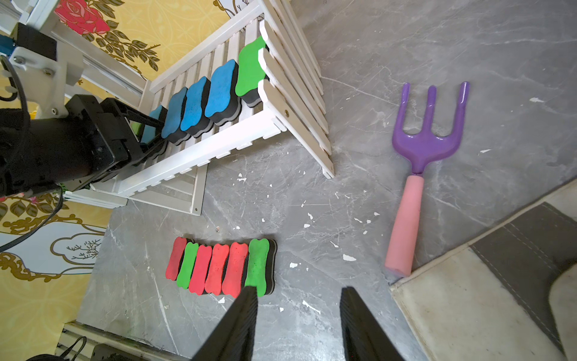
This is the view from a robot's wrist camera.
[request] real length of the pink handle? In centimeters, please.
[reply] 10.3 cm.
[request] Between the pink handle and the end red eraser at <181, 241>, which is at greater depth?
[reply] The end red eraser.
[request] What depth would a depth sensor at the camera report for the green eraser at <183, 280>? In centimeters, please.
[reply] 34.7 cm.
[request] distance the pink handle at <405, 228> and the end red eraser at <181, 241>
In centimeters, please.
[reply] 37.4 cm.
